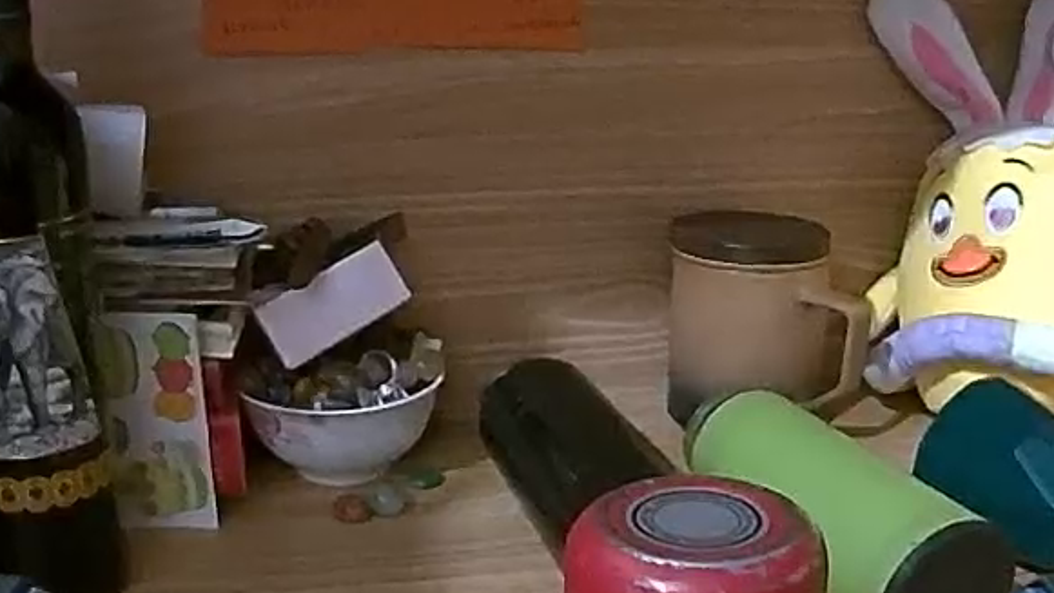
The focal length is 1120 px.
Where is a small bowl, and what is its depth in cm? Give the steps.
Position in the image: (329, 443)
Opposite edges: (264, 445), (427, 428)
Apparent size = √((427 - 264)² + (445 - 428)²) = 164 px
Actual size ≈ 8.1 cm
Distance = focal length · actual size / apparent size = 1120 · 8.1 / 164 = 55.3 cm
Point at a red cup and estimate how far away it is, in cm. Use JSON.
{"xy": [692, 583], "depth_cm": 22.5}
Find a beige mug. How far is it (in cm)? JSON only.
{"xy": [751, 296], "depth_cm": 57.9}
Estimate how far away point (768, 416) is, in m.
0.49
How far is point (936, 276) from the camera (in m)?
0.60
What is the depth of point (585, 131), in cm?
63.3
